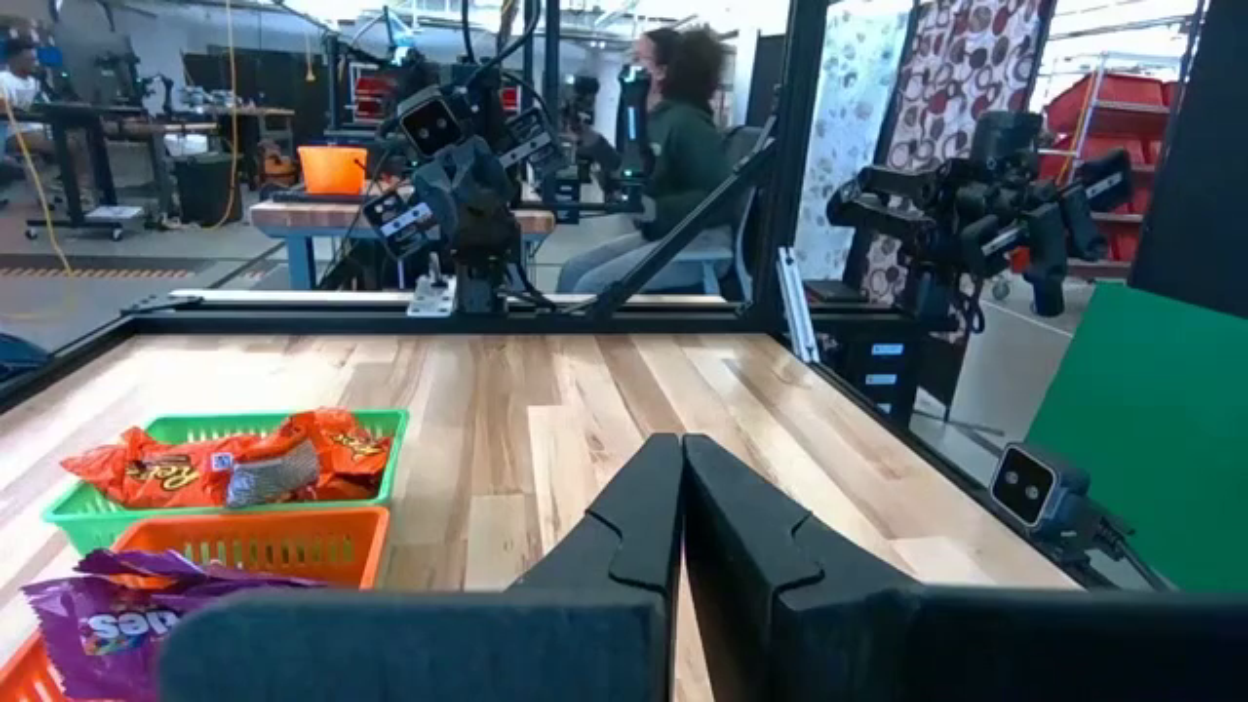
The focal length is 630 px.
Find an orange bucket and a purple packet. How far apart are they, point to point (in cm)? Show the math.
Orange bucket: at (332, 164), depth ≈ 184.1 cm
Purple packet: at (106, 621), depth ≈ 23.1 cm
Gap across the image ≈ 94.3 cm
Depth gap = 184.1 - 23.1 = 161.0 cm
Distance = √(gap across the image² + depth gap²) = √(94.3² + 161.0²) = 186.6 cm
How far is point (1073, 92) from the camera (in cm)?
363.1
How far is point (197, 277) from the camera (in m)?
3.86
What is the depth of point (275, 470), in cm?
31.9
